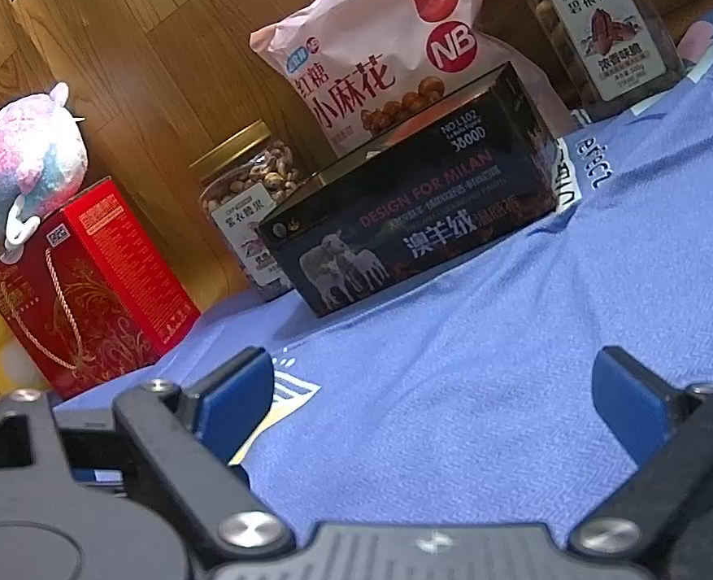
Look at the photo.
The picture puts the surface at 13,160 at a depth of 53 cm.
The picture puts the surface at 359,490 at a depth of 24 cm.
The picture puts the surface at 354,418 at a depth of 29 cm.
